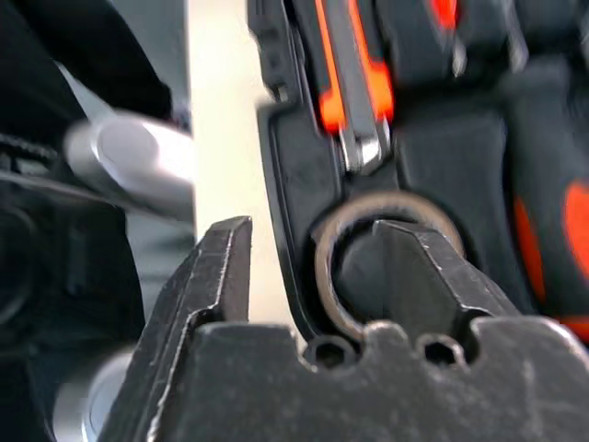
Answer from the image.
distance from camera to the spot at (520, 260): 11 centimeters
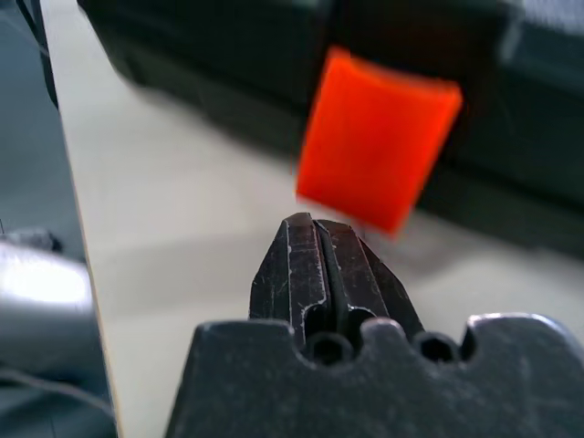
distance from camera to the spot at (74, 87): 19 centimeters
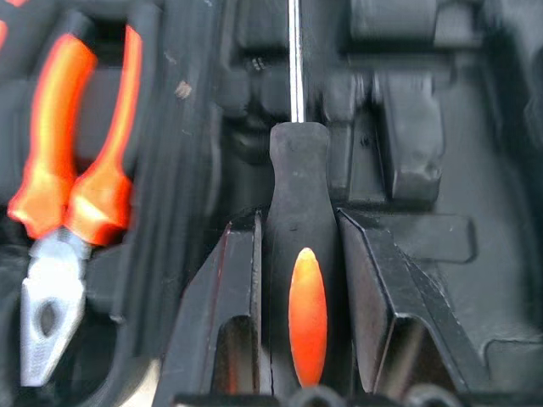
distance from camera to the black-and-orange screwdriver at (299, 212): 9 centimeters
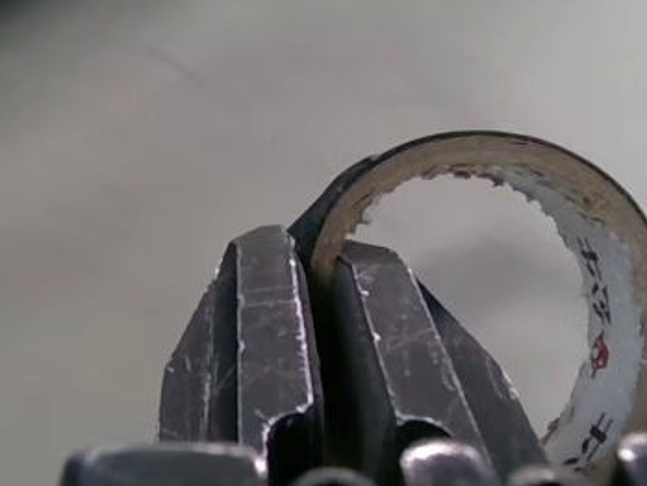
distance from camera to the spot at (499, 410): 7 centimeters
